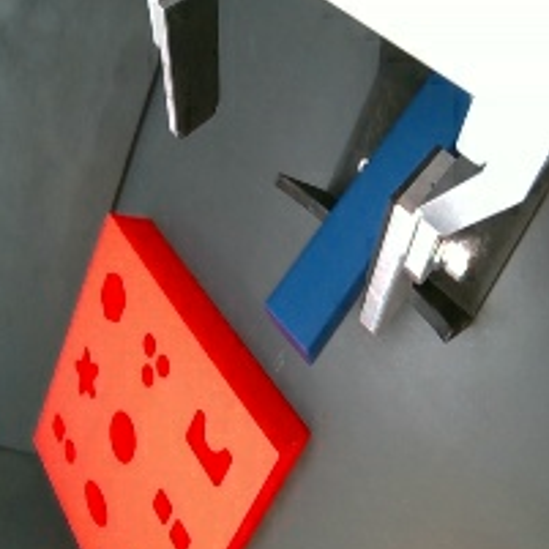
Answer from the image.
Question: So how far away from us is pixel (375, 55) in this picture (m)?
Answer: Around 0.309 m.

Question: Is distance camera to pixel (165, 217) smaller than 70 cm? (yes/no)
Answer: yes

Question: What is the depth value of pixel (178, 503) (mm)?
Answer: Estimated at 342 mm.

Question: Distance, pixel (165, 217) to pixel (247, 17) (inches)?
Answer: roughly 6.2 in

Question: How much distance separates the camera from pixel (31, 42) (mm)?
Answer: Maybe 384 mm.

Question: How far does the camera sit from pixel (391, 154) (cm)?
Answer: 24.6 cm from the camera.

